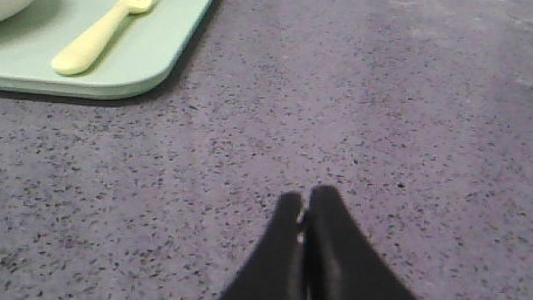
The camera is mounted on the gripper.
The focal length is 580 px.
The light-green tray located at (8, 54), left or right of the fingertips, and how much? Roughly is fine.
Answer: Best guess: 19 centimeters left.
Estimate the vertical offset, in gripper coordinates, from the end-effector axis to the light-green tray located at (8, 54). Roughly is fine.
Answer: It's 4 centimeters down in the gripper's frame.
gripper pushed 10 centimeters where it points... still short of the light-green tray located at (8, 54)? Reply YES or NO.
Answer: YES
